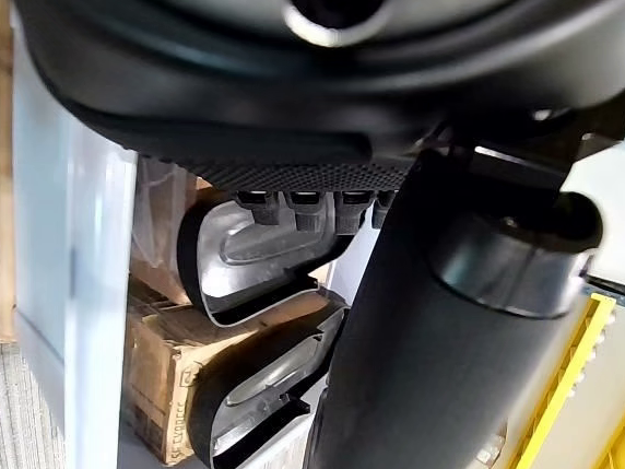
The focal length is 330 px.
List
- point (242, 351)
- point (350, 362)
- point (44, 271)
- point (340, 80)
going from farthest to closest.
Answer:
1. point (242, 351)
2. point (44, 271)
3. point (350, 362)
4. point (340, 80)

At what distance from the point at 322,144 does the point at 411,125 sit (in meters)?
0.02

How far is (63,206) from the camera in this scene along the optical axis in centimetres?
20.2

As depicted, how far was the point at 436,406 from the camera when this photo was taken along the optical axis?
0.259ft

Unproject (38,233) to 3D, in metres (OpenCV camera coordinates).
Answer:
(-0.182, 0.000, 0.233)

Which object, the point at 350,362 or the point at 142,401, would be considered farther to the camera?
the point at 142,401

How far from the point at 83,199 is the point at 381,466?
0.651ft

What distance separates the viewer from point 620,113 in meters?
0.06

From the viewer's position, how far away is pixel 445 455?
8.3cm

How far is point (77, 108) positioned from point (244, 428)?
1.383ft

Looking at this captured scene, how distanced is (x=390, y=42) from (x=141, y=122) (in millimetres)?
47

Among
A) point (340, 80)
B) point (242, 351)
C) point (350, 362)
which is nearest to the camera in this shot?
point (340, 80)

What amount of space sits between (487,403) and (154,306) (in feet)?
1.26

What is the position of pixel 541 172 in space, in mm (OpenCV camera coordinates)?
(43, -12, 61)

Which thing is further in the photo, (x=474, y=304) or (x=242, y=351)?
(x=242, y=351)

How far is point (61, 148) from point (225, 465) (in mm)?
345

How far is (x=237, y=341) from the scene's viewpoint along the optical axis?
1.217 feet

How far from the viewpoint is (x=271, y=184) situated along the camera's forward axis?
105 millimetres

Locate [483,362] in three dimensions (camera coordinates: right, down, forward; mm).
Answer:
(39, 29, 73)

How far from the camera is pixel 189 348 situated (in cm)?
34.1

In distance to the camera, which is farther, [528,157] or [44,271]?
[44,271]

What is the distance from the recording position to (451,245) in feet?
0.22

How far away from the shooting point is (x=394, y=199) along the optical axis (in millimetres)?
81
